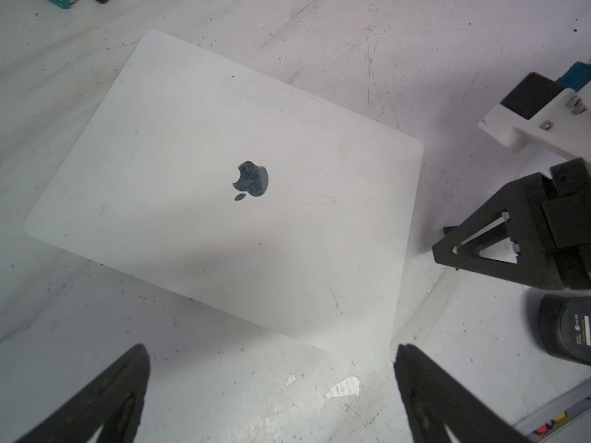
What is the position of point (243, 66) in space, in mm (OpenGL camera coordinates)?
(-54, 149, -251)

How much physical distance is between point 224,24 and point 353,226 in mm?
254

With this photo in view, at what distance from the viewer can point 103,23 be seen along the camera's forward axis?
24.3 centimetres

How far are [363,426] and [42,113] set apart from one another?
0.376 metres

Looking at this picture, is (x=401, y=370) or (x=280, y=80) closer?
(x=401, y=370)

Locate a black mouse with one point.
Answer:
[588, 329]

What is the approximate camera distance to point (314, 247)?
8.57 inches

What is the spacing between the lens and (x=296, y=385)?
0.658ft

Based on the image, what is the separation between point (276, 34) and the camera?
11.16 inches

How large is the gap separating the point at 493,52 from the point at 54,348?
0.557 meters

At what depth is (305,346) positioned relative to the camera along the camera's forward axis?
21.0 centimetres

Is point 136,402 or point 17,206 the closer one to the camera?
point 136,402

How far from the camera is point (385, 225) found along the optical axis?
9.32 inches

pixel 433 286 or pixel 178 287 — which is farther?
pixel 433 286

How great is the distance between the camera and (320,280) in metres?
0.211

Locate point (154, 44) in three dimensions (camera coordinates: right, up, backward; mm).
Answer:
(-142, 168, -239)

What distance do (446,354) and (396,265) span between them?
8.6 centimetres

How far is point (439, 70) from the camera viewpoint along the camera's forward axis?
1.049 ft
